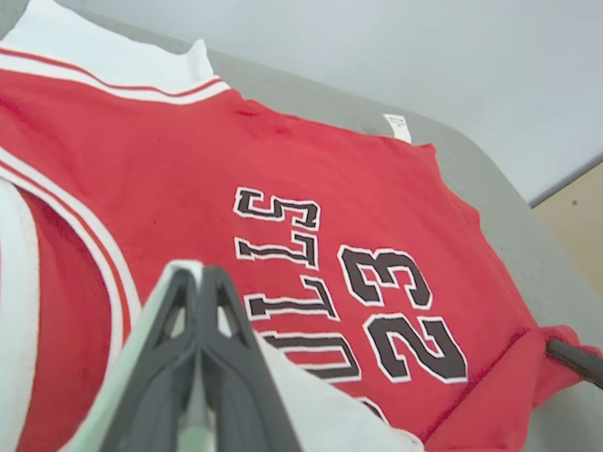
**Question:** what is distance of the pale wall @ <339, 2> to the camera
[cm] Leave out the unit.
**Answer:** 59

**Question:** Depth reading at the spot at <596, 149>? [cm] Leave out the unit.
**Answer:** 139

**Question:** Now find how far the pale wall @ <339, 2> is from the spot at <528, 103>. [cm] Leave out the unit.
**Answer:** 58

